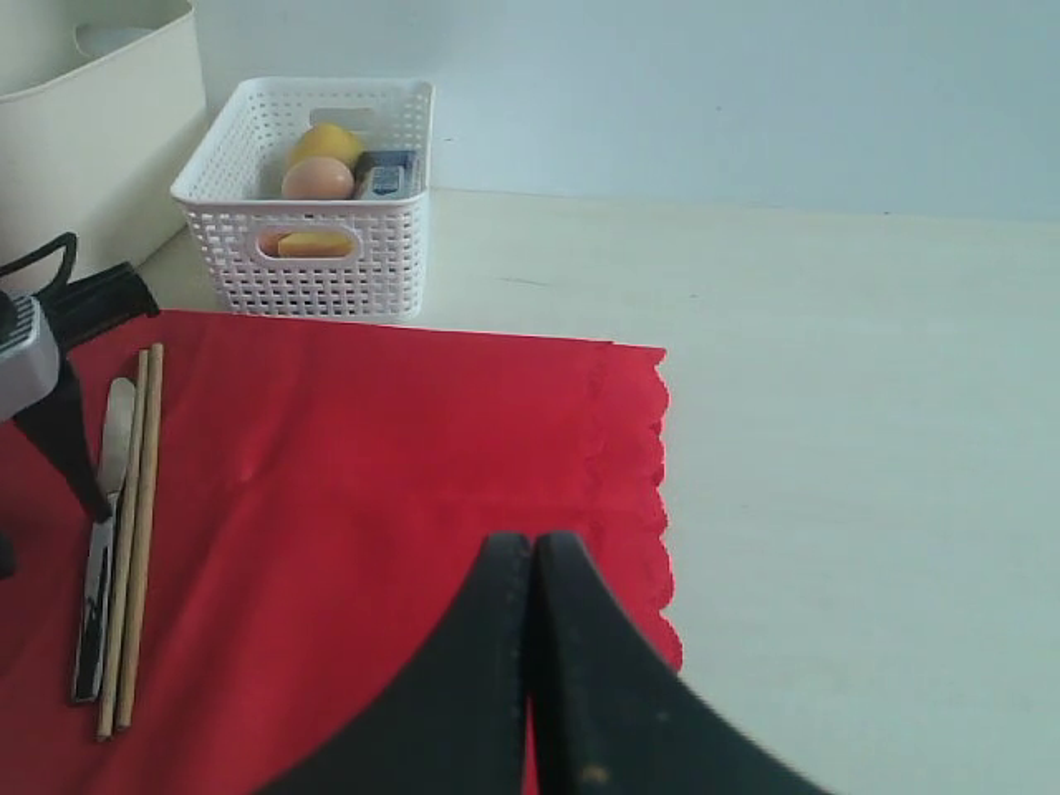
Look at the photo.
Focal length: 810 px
Q1. teleop here, will the lattice basket @ 229,181 fit between the pads at 36 cm open?
A1. Yes

Q2. If you measured straight from the egg @ 315,178 to the lattice basket @ 229,181 with a ruler, what would you get in centimeters?
A2. 5.8

